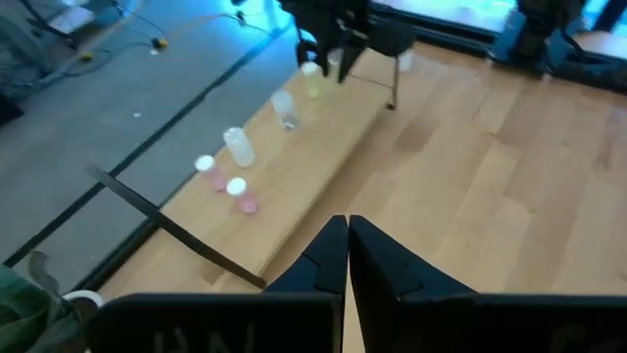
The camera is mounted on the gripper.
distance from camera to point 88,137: 2.0 metres.
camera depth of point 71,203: 1.8 metres.
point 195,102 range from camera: 2.1 metres.
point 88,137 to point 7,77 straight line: 1.1 metres.
